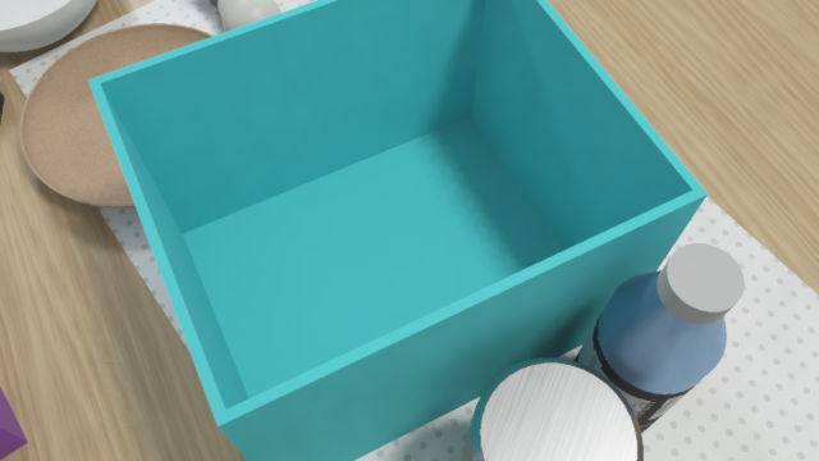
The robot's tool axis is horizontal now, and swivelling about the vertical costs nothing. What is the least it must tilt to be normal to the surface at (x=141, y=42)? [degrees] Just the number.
52
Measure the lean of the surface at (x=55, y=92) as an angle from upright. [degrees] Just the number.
53
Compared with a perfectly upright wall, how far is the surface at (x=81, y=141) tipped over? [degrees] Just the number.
90
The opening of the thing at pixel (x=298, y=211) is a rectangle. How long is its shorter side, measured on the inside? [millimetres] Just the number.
177
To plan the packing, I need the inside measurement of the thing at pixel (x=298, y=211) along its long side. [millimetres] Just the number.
217
